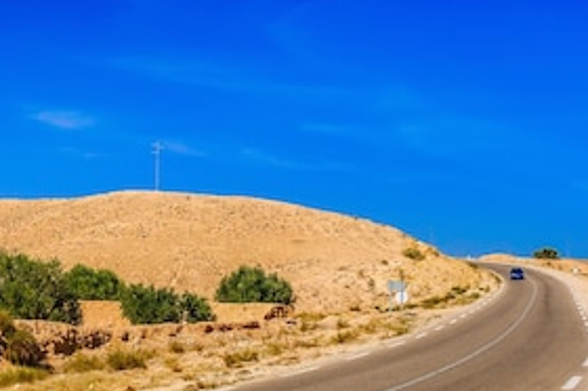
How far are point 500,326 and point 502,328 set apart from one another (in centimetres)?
112

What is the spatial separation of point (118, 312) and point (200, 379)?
21.5m

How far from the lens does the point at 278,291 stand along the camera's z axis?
56266 mm

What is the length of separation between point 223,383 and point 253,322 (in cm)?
1669

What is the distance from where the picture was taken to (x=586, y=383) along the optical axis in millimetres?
17674

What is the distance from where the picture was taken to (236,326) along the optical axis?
32.4 metres

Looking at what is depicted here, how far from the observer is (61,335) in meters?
23.1

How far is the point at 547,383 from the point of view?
17658 mm

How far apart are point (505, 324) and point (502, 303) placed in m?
16.6

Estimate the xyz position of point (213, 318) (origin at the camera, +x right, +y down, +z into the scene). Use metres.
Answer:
(-4.25, 6.46, 40.67)

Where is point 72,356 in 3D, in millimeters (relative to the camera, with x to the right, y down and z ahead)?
(-6662, 4863, 22826)

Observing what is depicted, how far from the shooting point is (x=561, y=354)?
24.9m

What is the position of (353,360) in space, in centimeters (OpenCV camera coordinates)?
(164, 471, 2262)

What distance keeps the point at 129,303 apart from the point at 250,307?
6.28 meters

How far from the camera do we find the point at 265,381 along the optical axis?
17831 millimetres

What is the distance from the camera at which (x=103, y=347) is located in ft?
82.0

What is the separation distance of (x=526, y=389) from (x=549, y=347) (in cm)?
1122

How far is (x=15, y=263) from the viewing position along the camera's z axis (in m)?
35.5
